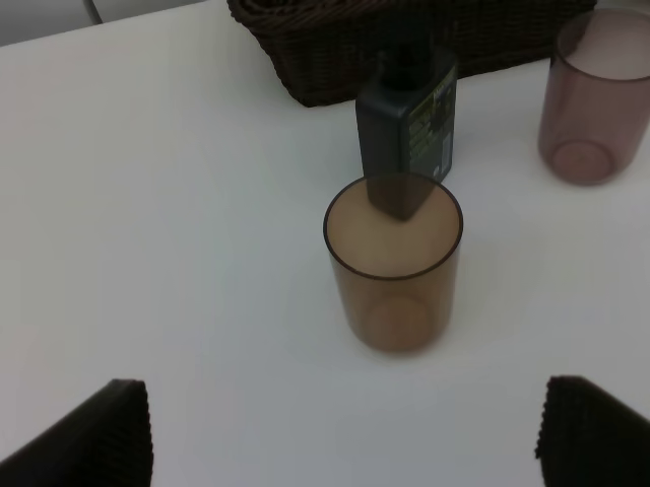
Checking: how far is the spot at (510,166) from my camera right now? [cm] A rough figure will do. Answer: 45
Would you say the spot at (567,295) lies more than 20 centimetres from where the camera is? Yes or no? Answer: Yes.
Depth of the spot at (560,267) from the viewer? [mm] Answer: 396
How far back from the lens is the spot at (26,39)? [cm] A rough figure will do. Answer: 64
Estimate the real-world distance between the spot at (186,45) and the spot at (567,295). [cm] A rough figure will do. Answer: 40
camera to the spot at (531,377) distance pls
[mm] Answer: 357
